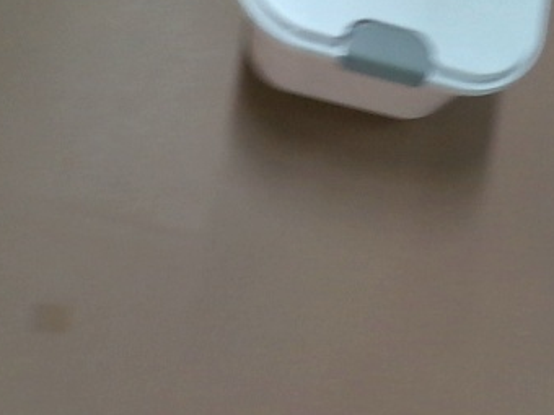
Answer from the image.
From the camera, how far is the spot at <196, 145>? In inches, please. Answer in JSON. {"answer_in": 23.0}
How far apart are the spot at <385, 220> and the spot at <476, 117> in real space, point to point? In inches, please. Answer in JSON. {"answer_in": 5.7}
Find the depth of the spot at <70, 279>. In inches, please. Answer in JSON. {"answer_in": 21.3}
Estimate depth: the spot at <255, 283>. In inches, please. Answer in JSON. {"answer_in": 22.2}
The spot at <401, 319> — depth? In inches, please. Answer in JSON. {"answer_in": 22.6}
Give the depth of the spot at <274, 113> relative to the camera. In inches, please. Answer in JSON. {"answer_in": 23.7}
